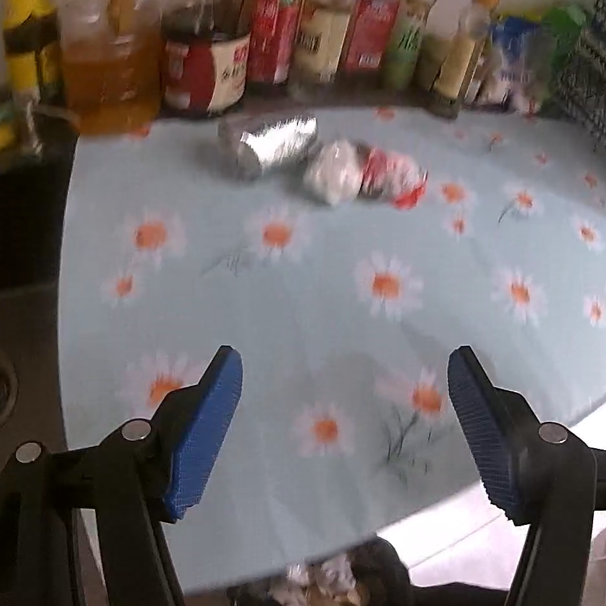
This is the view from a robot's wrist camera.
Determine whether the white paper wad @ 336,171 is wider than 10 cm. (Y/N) N
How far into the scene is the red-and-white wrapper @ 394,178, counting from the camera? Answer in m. I'd say 0.357 m.
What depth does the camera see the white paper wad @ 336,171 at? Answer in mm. About 341 mm from the camera.
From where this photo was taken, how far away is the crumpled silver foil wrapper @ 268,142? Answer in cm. Depth: 33.4 cm.
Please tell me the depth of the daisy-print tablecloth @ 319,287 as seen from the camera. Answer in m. I'd say 0.303 m.
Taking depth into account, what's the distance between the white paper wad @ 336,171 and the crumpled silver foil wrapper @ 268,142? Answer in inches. Roughly 2.6 in.
